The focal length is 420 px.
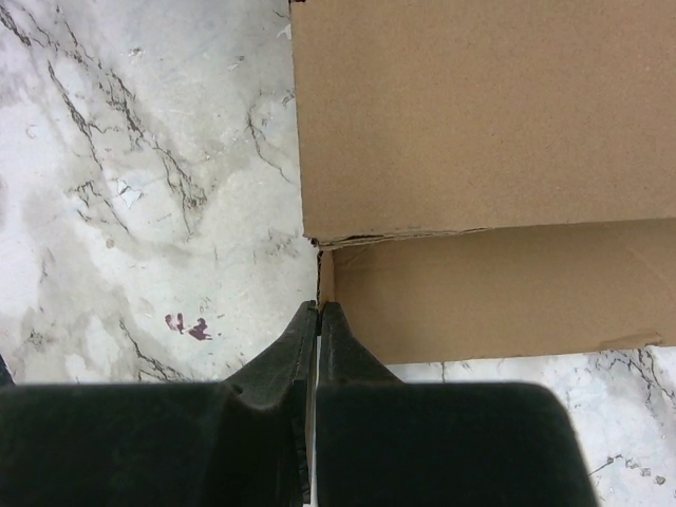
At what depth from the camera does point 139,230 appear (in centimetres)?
17.9

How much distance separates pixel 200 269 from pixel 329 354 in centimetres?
10.6

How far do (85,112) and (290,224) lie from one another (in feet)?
0.325

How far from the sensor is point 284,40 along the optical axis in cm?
16.7

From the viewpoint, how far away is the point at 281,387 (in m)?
0.075

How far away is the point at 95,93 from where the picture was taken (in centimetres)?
17.2

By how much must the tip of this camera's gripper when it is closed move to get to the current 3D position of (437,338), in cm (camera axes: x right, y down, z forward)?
(4.7, 1.5, 2.6)

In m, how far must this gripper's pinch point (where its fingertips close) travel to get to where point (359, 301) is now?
0.027

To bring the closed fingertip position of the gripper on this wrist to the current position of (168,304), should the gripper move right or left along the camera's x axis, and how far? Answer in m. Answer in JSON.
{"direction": "left", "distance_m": 0.071}

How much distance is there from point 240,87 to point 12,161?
10.5 centimetres

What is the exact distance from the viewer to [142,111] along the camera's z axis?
6.78 inches

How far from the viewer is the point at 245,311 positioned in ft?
0.598

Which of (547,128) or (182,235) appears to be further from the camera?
(182,235)

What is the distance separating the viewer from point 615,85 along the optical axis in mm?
103

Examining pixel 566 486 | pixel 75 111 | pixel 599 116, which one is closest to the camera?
pixel 566 486

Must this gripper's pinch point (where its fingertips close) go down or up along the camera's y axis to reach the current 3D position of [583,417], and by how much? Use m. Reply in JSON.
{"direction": "down", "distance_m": 0.053}

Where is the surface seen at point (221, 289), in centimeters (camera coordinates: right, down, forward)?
(-5.3, 1.5, 18.1)

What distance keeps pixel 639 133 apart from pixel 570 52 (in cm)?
2.7

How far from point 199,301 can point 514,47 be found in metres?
0.151

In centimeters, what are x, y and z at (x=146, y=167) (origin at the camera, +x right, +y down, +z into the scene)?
(-8.3, -3.8, 17.5)

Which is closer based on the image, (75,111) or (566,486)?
(566,486)

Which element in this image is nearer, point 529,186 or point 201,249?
point 529,186

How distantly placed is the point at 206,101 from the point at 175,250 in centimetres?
6.4

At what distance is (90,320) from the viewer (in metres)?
0.185

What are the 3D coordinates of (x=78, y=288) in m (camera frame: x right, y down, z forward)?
(-0.118, 0.015, 0.184)

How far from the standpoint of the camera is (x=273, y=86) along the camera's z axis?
0.169m

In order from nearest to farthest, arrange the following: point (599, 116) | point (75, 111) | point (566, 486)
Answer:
point (566, 486)
point (599, 116)
point (75, 111)
